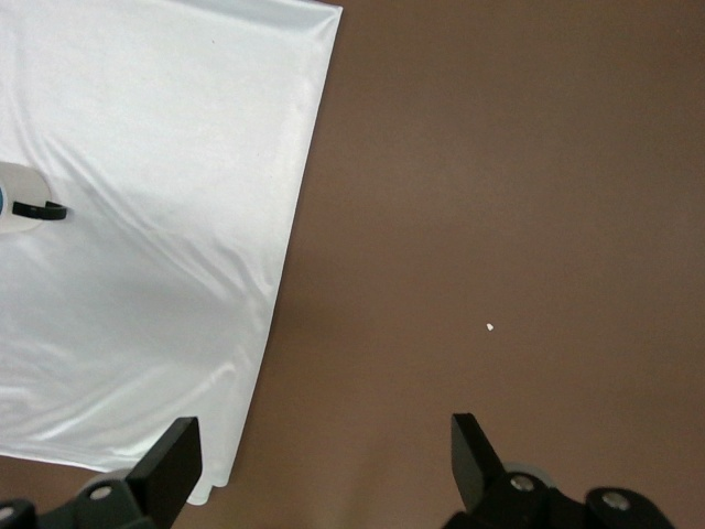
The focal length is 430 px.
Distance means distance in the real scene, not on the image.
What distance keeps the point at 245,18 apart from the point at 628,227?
1.907 ft

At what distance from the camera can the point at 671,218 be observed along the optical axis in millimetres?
585

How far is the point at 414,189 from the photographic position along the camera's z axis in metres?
0.572

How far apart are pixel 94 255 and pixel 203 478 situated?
13.91 inches

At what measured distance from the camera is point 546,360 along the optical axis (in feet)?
2.003

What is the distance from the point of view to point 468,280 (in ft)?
1.940

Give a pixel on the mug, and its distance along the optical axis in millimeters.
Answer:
[12,203], 484 millimeters

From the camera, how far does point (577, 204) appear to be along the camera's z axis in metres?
0.580

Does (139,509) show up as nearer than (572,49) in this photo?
Yes

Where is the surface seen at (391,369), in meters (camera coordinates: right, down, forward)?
(0.052, 0.147, 0.606)

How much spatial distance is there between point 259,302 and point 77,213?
268 millimetres

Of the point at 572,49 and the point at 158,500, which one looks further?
the point at 572,49

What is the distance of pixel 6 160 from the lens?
1.806ft

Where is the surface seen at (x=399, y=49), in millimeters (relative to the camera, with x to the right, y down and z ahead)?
(57, -279, 546)

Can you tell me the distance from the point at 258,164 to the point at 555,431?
57.2cm

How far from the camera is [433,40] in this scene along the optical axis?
0.545 metres

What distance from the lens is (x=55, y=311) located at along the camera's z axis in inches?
22.88

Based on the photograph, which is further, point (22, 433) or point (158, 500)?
point (22, 433)
